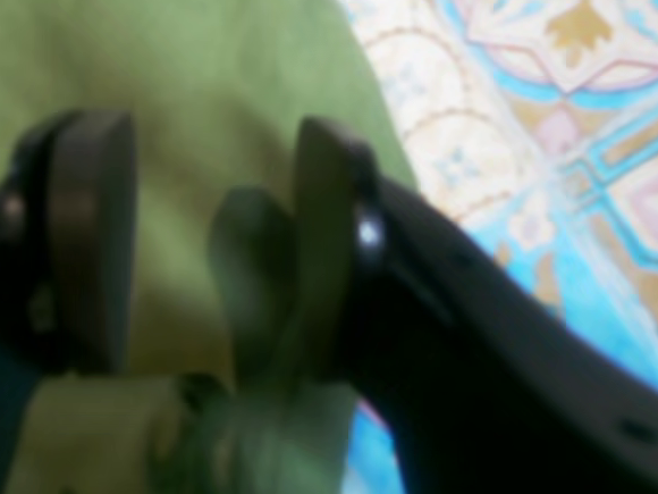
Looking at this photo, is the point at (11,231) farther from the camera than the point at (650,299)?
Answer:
nope
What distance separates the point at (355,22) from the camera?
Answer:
183 mm
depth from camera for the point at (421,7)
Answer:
185 mm
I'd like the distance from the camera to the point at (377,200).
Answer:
91 mm
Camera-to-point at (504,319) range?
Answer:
75 mm
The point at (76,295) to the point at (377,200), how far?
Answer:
46 mm
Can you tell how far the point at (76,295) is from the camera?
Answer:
87 mm
